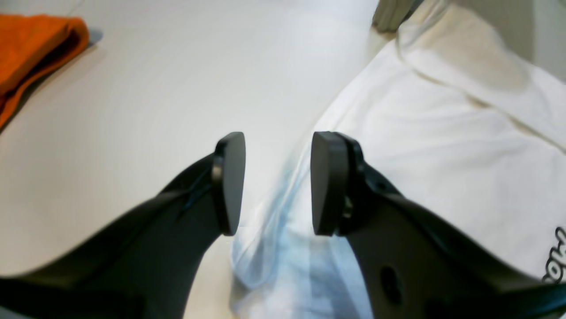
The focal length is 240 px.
From the viewpoint of this photo, the orange cloth at (31, 53) is 23.6 centimetres away.
From the viewpoint of this photo, the point at (336, 110) is 23.3 centimetres away.
From the viewpoint of this photo, the point at (357, 49) is 26.8 centimetres away.
From the viewpoint of this photo, the point at (256, 110) is 23.5 centimetres away.
From the viewpoint of this photo, the point at (251, 265) is 18.2 centimetres away.
